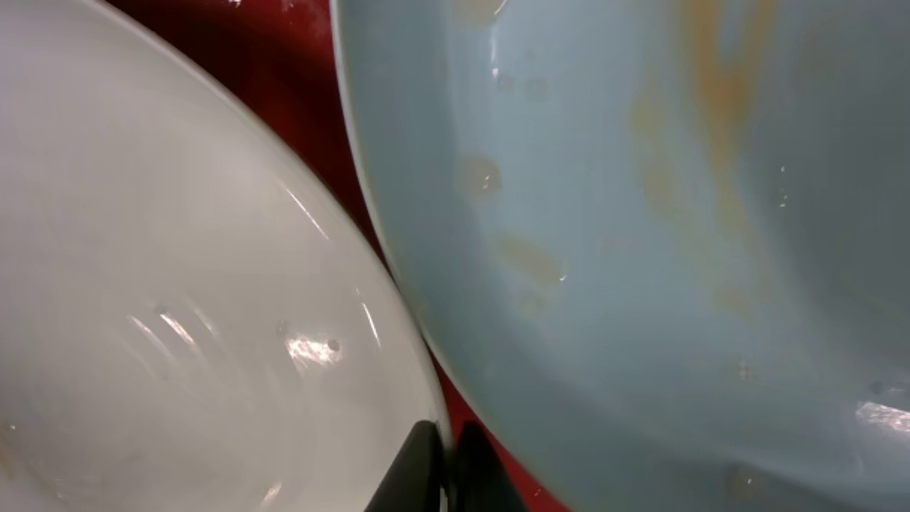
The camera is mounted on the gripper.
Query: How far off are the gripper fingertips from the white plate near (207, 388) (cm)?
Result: 6.1
